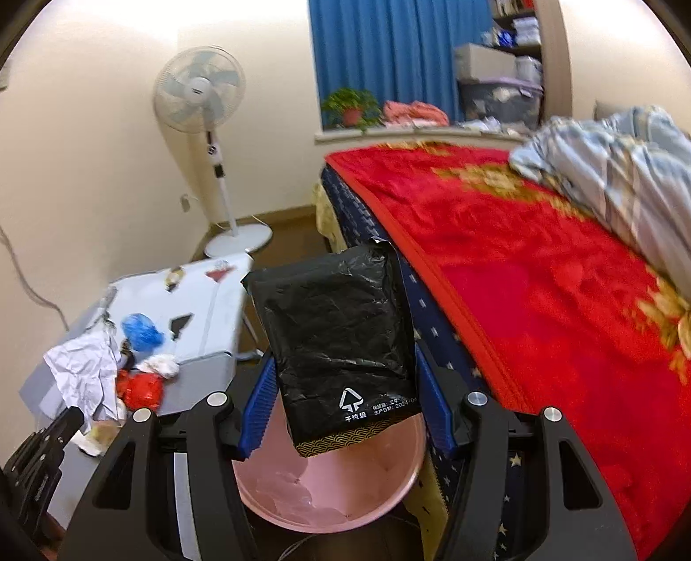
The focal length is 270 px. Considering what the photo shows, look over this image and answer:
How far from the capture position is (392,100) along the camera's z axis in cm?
182.9

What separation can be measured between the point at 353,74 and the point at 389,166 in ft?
5.362

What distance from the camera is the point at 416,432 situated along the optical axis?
26.6 centimetres

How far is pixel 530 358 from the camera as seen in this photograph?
17.1cm

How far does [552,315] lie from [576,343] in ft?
0.125

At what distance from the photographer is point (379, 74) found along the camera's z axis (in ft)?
5.625

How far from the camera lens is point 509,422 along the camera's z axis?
0.064m

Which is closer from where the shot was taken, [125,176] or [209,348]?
[209,348]

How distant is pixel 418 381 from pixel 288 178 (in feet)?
5.216

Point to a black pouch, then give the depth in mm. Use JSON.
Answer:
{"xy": [341, 349], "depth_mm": 106}

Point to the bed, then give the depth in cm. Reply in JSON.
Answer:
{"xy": [545, 300], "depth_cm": 21.2}

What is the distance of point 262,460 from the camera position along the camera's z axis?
1.100 feet

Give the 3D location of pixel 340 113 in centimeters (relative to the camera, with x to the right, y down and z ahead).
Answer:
(-3.3, -110.4, 155.6)

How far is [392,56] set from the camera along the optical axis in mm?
1620

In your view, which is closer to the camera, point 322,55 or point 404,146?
point 404,146

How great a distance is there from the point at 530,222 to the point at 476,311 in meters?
0.243

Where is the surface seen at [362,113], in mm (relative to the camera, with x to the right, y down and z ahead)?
(111, -1114, 1567)

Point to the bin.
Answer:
(391, 490)

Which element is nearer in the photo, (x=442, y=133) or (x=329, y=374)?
(x=329, y=374)

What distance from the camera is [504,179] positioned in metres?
0.581
